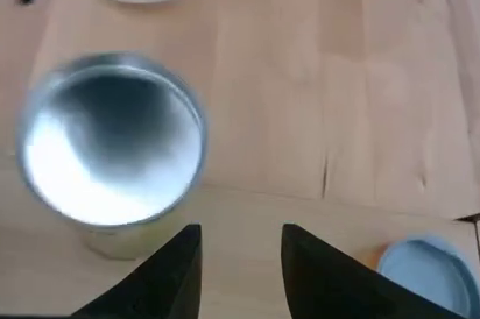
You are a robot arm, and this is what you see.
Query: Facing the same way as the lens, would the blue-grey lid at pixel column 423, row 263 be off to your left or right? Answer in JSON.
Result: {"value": "right"}
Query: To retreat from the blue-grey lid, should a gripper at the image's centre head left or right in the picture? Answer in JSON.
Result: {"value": "left"}
